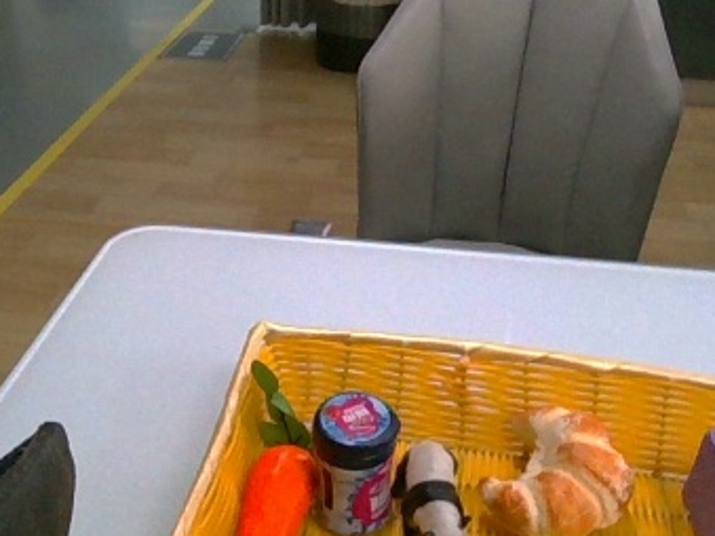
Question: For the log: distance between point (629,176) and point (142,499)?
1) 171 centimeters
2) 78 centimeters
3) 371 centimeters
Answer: 2

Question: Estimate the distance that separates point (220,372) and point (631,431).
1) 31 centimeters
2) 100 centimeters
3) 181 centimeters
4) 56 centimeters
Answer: 1

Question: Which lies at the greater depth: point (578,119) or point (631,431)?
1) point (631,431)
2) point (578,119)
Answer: 2

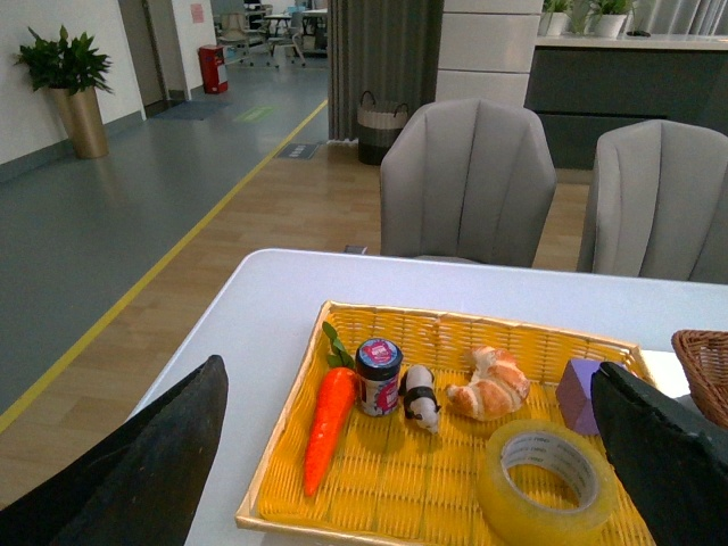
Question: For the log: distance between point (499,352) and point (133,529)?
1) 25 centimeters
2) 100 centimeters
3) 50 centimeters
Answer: 3

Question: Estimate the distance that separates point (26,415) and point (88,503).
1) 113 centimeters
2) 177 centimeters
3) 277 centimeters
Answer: 2

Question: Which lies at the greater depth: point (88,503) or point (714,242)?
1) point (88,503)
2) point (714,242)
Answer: 2

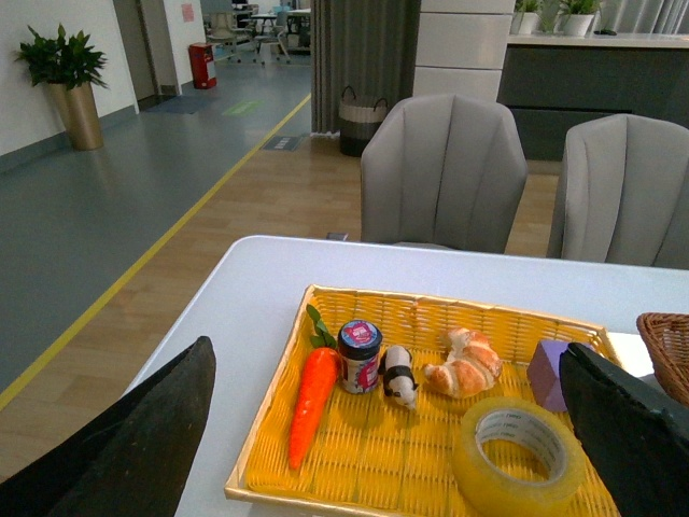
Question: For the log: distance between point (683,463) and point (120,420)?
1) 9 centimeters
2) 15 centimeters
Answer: 1

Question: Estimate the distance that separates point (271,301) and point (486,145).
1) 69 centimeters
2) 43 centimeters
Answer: 1

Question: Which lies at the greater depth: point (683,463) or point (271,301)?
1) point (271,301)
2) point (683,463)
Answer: 1

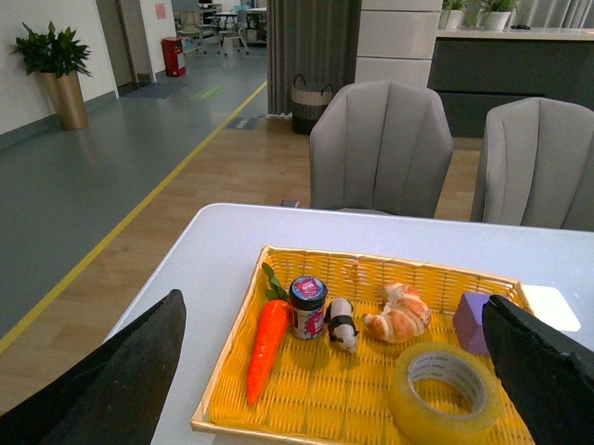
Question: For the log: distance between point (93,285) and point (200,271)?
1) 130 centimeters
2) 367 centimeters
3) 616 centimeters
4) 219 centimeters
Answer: 1

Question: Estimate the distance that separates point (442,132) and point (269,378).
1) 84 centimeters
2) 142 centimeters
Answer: 1

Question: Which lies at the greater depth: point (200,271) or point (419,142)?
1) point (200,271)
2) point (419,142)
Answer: 2

